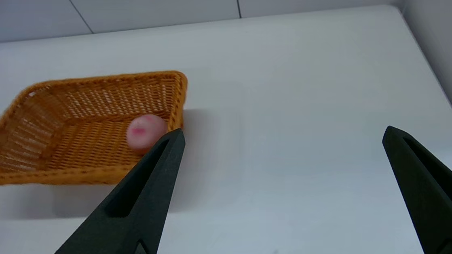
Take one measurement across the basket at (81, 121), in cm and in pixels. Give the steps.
True size ≈ 17.2 cm
Edges: (90, 77), (96, 184)
Size in the image = √((96 - 90)² + (184 - 77)²) = 107 px
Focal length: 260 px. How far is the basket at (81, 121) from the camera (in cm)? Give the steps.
Depth = focal length · true size / size in the image = 260 · 17.2 / 107 = 41.8 cm
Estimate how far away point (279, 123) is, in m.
0.429
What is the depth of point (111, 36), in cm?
65.1
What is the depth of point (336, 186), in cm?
35.3
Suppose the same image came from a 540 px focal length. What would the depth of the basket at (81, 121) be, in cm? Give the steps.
Depth = focal length · true size / size in the image = 540 · 17.2 / 107 = 86.8 cm
